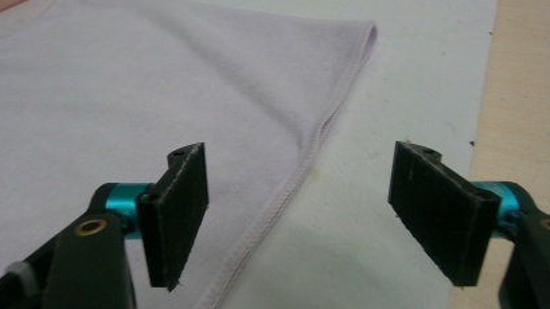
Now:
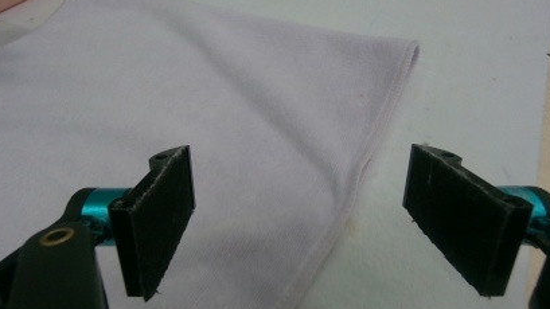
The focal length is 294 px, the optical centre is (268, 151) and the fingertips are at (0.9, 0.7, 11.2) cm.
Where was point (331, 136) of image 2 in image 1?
[297, 101]
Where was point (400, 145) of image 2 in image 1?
[360, 109]
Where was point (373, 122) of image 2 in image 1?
[334, 89]
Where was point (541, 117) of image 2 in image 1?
[482, 82]
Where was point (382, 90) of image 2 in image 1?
[343, 63]
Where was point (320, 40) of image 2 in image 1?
[290, 26]
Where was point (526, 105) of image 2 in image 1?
[470, 74]
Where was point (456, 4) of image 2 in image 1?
out of view
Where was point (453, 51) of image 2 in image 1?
[408, 32]
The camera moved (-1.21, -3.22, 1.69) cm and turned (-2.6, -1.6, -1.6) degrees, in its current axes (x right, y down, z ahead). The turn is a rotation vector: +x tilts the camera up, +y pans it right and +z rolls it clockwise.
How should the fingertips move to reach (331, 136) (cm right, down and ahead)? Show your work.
Match in image 1: (297, 101)
Lens distortion: small
With the camera's turn undone = (297, 101) rotated by (2.6, 1.6, 1.6) degrees = (307, 88)
Disparity in y = 88 - 136 = -48 px
Pixels from centre = 88 - 151 = -63 px
Depth = (focal length × move down - pixels from centre × move ahead) / disparity = (294 × (-3.22) - (-63) × 1.69) / (-48) = (-946.68 - (-106.47)) / (-48) = -840.21 / (-48) = 17.5 cm
Right of the camera = (x - centre x) × depth / focal length = (331 - 268) × 17.5 / 294 = 3.8 cm
Down from the camera = (y - centre y) × depth / focal length = (136 - 151) × 17.5 / 294 = -0.9 cm
From the fingertips = (right, down, depth) - fingertips = (3.8, -0.9, 17.5) - (0.9, 0.7, 11.2) = (2.9, -1.6, 6.3) cm
Would the fingertips close on that exact spot? no
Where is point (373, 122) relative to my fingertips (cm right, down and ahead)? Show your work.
Match in image 1: (334, 89)
Lens distortion: small
With the camera's turn undone = (334, 89) rotated by (2.6, 1.6, 1.6) degrees = (345, 76)
Disparity in y = 76 - 122 = -46 px
Pixels from centre = 76 - 151 = -75 px
Depth = (focal length × move down - pixels from centre × move ahead) / disparity = (294 × (-3.22) - (-75) × 1.69) / (-46) = (-946.68 - (-126.75)) / (-46) = -819.93 / (-46) = 17.8 cm
Right of the camera = (x - centre x) × depth / focal length = (373 - 268) × 17.8 / 294 = 6.4 cm
Down from the camera = (y - centre y) × depth / focal length = (122 - 151) × 17.8 / 294 = -1.8 cm
From the fingertips = (right, down, depth) - fingertips = (6.4, -1.8, 17.8) - (0.9, 0.7, 11.2) = (5.5, -2.5, 6.6) cm
Would the fingertips close on that exact spot? no
